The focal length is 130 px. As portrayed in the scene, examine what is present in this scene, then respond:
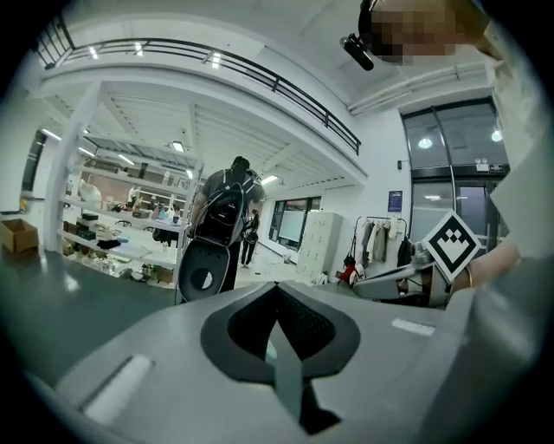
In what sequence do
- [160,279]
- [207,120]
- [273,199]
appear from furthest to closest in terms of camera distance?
[273,199] > [207,120] > [160,279]

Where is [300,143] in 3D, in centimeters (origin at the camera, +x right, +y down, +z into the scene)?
(37.9, -125.3, 196.1)

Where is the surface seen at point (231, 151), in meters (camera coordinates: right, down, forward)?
(-1.194, -1.774, 3.070)

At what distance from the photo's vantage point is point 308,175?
12.584 ft

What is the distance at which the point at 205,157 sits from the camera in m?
3.52

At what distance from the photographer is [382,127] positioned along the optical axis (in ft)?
8.32

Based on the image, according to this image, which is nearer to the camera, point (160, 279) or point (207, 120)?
point (160, 279)

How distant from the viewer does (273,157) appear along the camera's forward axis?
3018mm

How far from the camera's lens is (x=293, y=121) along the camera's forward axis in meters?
1.76

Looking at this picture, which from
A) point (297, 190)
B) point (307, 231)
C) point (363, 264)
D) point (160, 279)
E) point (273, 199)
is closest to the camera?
point (160, 279)

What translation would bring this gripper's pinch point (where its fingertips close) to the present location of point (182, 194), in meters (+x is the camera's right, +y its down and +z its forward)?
(-1.091, -0.338, 1.174)

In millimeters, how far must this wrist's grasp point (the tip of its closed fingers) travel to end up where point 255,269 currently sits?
3636

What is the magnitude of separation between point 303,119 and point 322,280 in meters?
3.15

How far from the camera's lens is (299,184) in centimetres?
473.2

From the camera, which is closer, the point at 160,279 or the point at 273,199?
the point at 160,279

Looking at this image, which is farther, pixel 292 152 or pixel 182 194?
pixel 292 152

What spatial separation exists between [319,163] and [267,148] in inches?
50.95

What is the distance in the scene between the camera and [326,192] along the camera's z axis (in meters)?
3.99

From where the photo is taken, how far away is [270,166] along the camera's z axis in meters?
3.33

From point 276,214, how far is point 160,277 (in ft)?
19.05

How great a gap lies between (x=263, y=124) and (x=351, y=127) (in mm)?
3044

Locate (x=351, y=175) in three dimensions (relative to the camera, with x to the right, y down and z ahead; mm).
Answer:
(1626, -981, 2612)

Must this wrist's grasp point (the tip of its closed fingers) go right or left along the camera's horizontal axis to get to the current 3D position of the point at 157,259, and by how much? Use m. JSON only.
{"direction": "left", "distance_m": 1.404}

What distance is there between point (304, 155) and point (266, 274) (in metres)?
3.05

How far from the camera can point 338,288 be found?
7.672 ft

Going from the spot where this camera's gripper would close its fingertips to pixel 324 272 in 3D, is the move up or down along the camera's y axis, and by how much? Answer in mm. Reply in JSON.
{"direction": "down", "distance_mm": 1200}

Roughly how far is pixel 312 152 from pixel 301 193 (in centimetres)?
302.4
